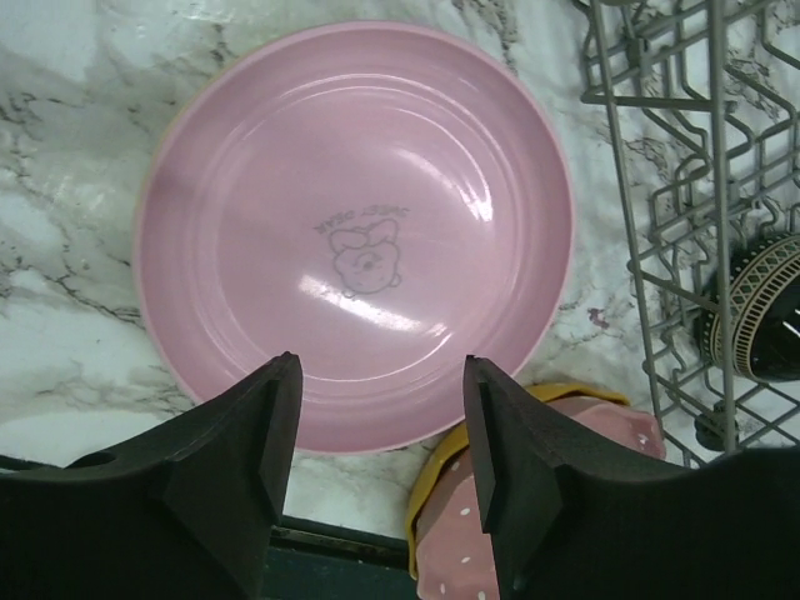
which way does the dish rack at [688, 75] need to move to get to the pink plate at [356, 205]? left or right?
Answer:
left
Looking from the dish rack at [688, 75] in the image, is the pink plate at [356, 205] up or down?
Answer:
down
Can you tell me whether moving the gripper 31 cm forward would bring its fingertips beyond the dish rack at [688, 75]?
Answer:
yes
